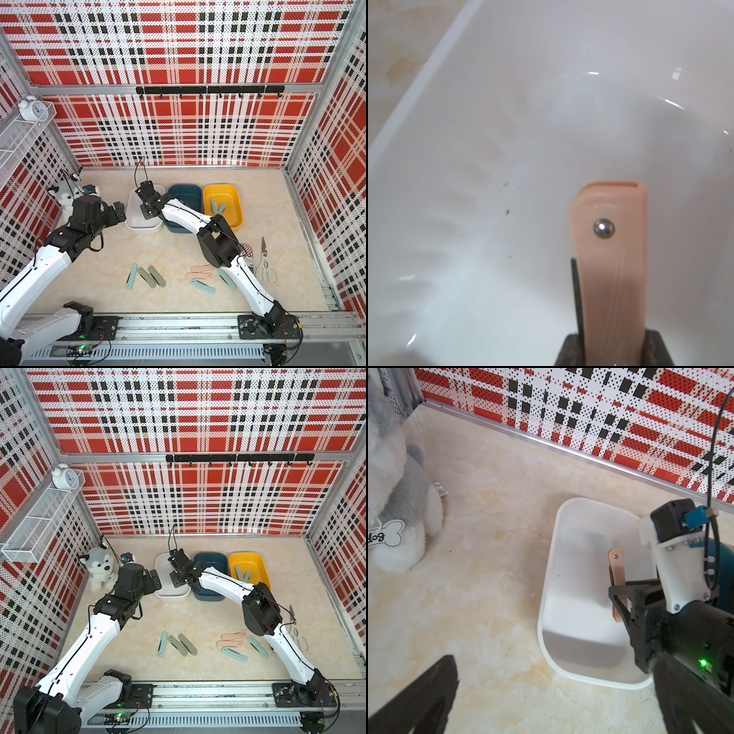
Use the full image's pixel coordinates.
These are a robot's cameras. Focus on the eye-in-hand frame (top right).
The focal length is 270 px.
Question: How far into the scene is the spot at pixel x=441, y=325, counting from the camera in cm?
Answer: ~15.8 centimetres

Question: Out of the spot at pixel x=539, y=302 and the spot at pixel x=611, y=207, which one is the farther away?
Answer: the spot at pixel x=539, y=302

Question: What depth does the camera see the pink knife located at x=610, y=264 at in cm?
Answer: ~7.3 centimetres

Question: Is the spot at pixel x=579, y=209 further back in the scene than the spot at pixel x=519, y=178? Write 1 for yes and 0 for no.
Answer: 0

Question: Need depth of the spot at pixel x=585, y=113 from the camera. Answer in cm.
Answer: ~16.8 centimetres

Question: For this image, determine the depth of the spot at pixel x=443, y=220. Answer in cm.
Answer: ~15.2 centimetres

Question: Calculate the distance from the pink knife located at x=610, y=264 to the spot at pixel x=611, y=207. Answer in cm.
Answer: ~1.5 centimetres

